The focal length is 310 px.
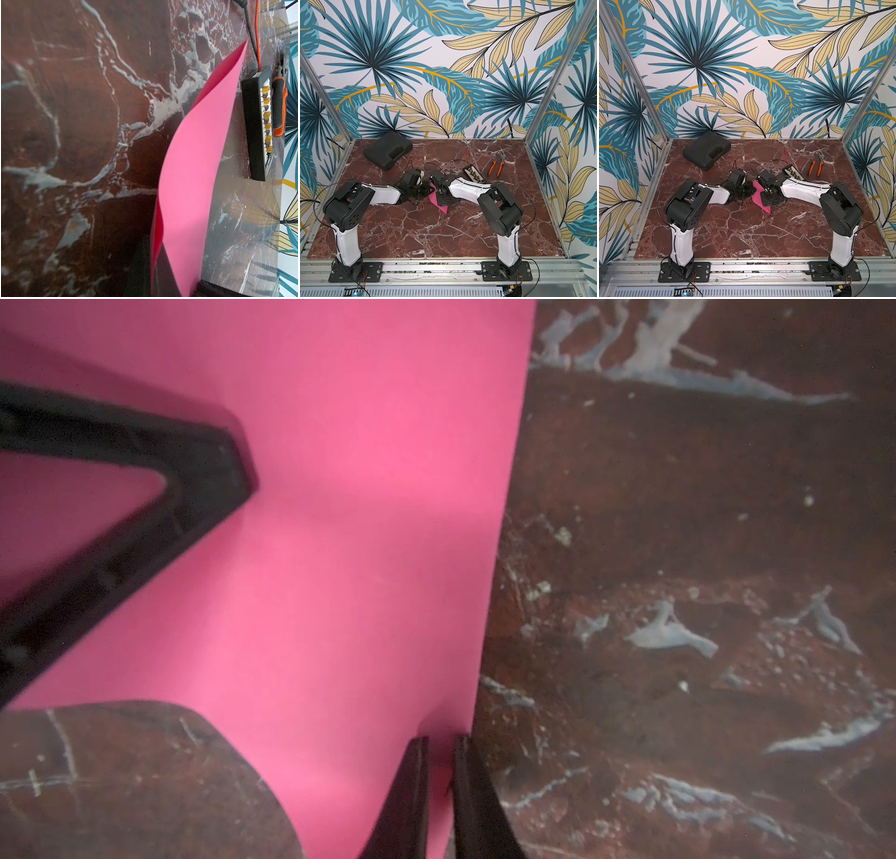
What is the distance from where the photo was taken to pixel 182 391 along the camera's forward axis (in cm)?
7.7

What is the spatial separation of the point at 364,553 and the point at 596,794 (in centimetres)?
10.1

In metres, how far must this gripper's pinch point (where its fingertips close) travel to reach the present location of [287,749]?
0.048

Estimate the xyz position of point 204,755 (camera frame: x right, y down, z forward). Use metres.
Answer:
(-0.074, 0.054, 0.100)

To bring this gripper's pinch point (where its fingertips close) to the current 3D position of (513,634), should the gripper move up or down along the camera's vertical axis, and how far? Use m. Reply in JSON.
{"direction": "up", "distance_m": 0.035}

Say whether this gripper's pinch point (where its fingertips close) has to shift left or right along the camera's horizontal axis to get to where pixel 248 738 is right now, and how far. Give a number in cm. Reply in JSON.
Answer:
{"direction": "left", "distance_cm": 6.0}

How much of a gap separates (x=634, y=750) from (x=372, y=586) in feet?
0.304

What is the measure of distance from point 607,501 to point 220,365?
0.101 meters

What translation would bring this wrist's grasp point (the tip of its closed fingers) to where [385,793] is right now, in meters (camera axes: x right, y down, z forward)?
(-0.018, 0.013, 0.004)

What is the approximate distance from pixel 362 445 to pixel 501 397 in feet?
0.116

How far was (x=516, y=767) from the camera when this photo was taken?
0.099 meters

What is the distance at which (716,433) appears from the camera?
0.079 metres

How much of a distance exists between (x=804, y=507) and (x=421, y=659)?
0.109 metres

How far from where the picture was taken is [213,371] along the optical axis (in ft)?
0.249

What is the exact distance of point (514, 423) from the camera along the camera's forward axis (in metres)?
0.078

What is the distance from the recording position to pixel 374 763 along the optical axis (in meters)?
0.097

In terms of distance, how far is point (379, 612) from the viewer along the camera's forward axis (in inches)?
3.43

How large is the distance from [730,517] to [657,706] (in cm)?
5.3

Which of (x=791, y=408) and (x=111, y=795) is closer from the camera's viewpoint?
(x=791, y=408)

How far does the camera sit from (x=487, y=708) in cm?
9.5

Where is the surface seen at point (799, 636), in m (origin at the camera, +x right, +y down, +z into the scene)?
(0.102, 0.016, 0.089)

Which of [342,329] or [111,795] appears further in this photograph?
[111,795]

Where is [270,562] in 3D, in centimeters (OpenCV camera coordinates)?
(-4.6, -0.3, 8.5)

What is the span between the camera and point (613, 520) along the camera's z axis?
83 millimetres
